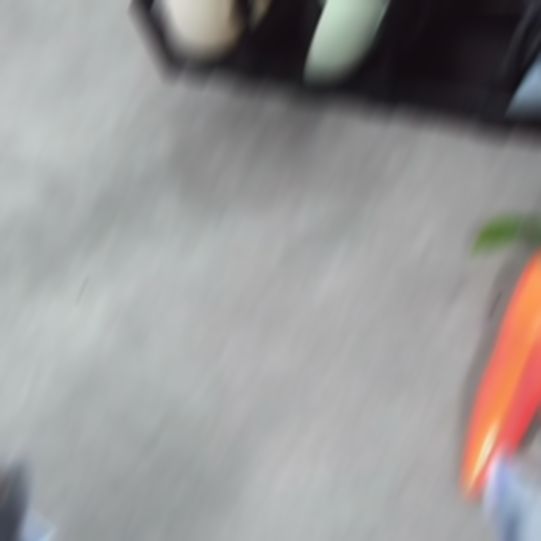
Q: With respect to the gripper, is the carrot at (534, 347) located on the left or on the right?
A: I'm going with right.
